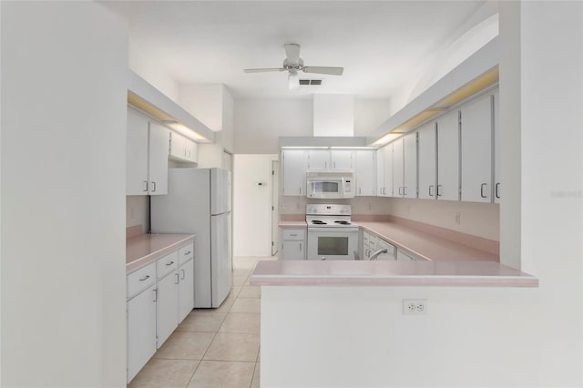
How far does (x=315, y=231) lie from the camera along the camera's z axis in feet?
15.1

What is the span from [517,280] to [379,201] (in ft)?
12.4

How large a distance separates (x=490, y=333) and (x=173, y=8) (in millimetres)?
3185

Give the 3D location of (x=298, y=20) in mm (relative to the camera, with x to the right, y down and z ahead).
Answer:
(63, -1588, 2730)

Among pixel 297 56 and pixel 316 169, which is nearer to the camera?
pixel 297 56

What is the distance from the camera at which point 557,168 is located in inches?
56.9

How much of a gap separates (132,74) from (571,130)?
2.93 meters

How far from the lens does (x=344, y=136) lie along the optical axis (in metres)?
4.83

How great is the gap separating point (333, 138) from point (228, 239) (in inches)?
88.7

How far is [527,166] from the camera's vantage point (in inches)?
56.4

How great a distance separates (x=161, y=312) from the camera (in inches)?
104

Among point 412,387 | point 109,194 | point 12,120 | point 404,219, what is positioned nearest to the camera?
point 12,120

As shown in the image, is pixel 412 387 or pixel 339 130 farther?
pixel 339 130

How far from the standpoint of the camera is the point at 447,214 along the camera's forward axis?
129 inches

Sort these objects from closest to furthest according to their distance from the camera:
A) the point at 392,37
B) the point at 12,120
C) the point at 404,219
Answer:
the point at 12,120
the point at 392,37
the point at 404,219

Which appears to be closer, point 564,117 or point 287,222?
point 564,117

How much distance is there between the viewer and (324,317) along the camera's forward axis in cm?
145

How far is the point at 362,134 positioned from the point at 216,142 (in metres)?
2.44

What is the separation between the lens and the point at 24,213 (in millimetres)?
1260

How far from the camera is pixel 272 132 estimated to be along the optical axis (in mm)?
5184

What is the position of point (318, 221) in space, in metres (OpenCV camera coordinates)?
(0.44, 0.46, 4.91)

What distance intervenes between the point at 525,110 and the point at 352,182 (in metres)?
3.40

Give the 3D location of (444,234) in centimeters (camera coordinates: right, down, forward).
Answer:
(169, 45, 331)
